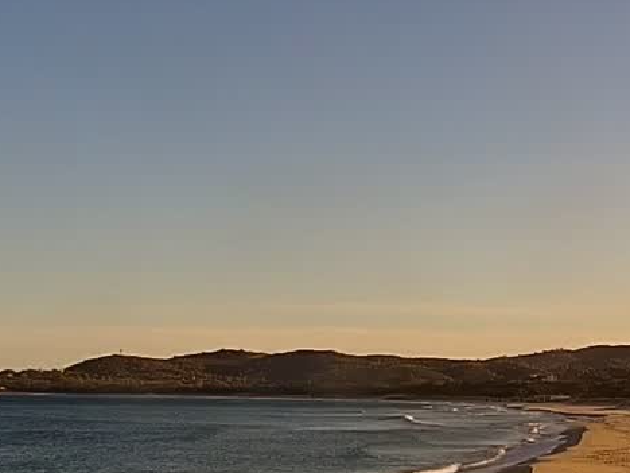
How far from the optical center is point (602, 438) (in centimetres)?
5799

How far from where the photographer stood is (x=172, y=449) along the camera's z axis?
192ft

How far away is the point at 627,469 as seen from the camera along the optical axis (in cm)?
3699

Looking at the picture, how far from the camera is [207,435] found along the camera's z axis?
2871 inches

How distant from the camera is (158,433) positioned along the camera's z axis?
260 feet

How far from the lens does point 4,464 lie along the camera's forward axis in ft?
163

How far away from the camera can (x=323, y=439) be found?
64334 millimetres

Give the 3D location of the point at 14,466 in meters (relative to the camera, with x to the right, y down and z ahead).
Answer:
(-11.52, 9.00, 47.93)

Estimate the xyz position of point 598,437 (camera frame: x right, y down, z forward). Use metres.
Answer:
(14.58, 10.38, 59.63)

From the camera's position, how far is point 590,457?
4379 cm

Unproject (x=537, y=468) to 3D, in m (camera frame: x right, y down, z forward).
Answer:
(7.43, 7.78, 38.90)

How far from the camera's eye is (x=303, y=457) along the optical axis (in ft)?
162
